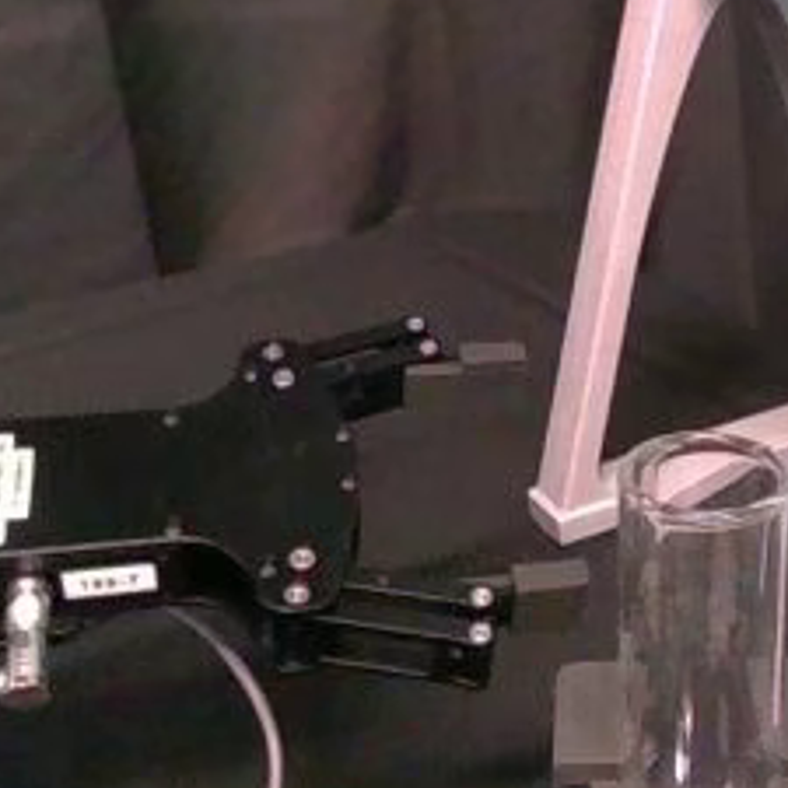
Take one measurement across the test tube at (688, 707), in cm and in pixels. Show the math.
Physical span: about 1.6 cm
Edge pixels: (625, 707), (779, 707)
Span in pixels = 779 - 625 = 154 px
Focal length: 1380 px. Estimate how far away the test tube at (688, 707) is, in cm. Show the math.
Depth = focal length * physical span / span in pixels = 1380 * 1.6 / 154 = 14.3 cm
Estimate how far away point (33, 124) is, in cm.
70.1
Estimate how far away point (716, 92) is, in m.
0.886
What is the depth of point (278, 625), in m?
0.318
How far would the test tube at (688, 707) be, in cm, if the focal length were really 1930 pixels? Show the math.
Depth = focal length * physical span / span in pixels = 1930 * 1.6 / 154 = 20.1 cm
